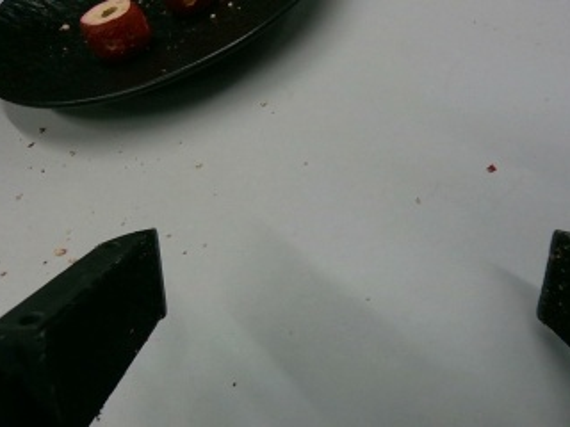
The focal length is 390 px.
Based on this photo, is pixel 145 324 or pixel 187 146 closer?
pixel 145 324

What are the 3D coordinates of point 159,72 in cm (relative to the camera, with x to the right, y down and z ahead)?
(-5.2, -6.0, 16.7)

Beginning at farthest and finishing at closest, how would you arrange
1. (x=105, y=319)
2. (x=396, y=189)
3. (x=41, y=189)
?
(x=41, y=189)
(x=396, y=189)
(x=105, y=319)

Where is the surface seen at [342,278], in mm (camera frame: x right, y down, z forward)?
(18, 20, 115)

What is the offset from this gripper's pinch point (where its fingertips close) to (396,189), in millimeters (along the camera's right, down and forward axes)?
(20, -14, 16)

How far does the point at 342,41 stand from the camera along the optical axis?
17.9 centimetres

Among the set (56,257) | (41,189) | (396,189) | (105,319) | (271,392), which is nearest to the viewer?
(105,319)

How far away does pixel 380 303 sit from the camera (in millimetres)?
108

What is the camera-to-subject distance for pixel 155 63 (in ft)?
0.592

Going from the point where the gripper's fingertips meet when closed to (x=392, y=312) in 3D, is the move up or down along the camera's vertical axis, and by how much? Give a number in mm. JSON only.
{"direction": "down", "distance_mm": 21}

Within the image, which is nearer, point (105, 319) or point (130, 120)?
point (105, 319)

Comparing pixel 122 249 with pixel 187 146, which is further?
pixel 187 146

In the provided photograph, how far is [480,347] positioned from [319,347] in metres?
0.042

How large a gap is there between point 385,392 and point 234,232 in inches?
2.77

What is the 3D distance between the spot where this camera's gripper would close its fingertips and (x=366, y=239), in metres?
0.012

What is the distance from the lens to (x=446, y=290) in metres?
0.104

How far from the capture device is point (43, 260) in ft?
0.503

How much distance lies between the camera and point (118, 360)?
7.3 cm

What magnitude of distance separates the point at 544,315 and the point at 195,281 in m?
0.101

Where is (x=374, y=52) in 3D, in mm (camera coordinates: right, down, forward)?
(40, -72, 169)

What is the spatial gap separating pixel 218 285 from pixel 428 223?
6.9cm

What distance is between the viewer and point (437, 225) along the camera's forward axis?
0.381ft

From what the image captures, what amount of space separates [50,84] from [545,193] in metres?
0.212

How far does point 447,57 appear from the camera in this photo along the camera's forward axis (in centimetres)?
15.5

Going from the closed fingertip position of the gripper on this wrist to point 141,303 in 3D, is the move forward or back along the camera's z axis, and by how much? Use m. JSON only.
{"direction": "back", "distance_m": 0.031}

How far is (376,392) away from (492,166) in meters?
0.080

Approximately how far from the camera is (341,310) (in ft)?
0.362
